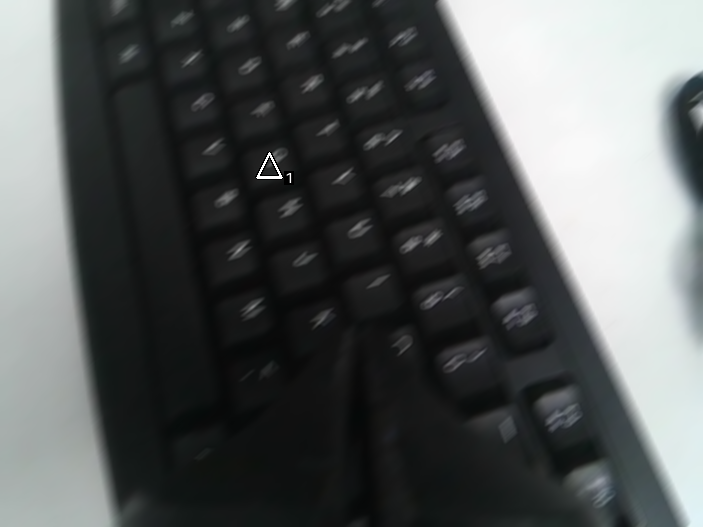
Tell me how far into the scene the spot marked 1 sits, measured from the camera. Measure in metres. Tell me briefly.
Its depth is about 0.178 m.

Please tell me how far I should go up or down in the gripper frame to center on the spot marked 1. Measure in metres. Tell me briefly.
Move 0.035 m up.

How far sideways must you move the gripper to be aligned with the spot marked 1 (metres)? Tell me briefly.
I'd say 0.027 m to the left.

